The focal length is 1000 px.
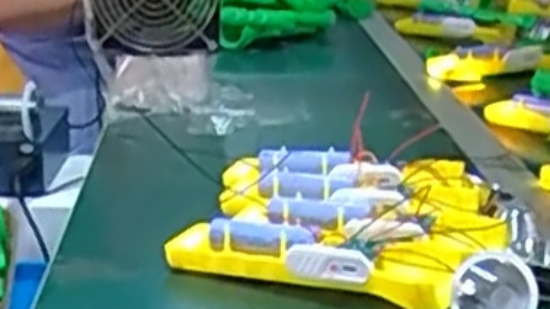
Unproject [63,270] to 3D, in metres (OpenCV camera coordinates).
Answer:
(-0.124, 0.068, 0.594)

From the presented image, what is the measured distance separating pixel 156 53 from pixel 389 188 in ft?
1.12

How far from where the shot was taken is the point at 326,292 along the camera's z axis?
21.22 inches

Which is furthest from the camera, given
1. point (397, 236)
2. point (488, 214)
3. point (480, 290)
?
point (488, 214)

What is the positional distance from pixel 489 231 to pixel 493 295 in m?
0.06

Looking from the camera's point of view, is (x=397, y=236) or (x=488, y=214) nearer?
(x=397, y=236)

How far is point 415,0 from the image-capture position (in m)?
1.47

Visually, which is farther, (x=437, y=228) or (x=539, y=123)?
(x=539, y=123)

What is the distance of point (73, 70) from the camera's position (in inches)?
61.30

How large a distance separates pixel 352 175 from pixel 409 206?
0.07 metres

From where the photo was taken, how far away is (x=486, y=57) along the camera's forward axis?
1043 millimetres

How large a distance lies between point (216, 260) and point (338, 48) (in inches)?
29.02

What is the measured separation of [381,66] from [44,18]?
0.65 m

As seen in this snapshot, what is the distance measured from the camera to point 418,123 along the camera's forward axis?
0.87m

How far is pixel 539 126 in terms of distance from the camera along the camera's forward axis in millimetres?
844

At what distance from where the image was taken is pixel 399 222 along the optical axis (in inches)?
22.11

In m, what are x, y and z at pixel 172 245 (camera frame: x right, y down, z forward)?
(-0.058, 0.052, 0.572)

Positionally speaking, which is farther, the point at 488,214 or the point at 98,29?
the point at 98,29

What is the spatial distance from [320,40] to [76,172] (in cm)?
36.7

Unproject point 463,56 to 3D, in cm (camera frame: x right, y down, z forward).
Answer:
(19.7, -10.3, 103.5)

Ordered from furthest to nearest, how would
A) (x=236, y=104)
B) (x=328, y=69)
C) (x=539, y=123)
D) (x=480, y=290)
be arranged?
(x=328, y=69) > (x=236, y=104) > (x=539, y=123) > (x=480, y=290)

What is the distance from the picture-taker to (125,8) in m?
0.89

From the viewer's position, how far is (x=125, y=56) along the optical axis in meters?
0.90
